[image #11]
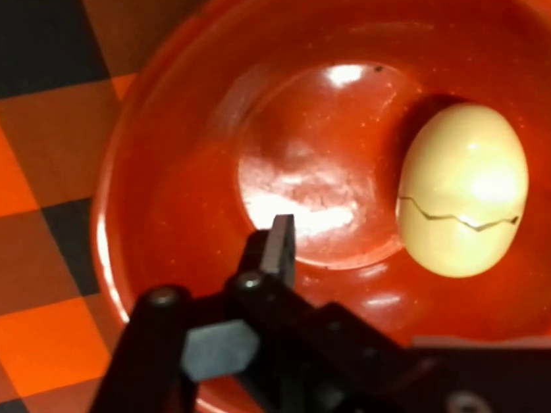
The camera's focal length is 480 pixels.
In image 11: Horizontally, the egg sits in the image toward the right.
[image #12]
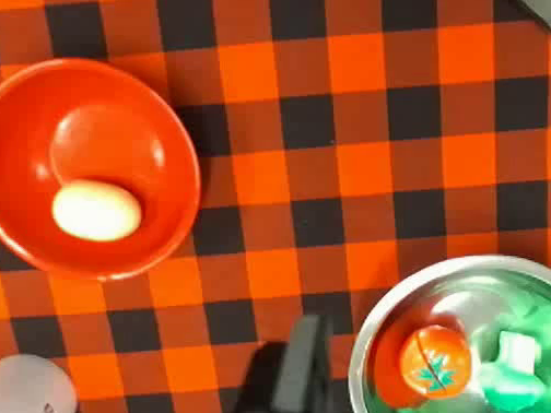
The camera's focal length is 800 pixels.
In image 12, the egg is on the left.
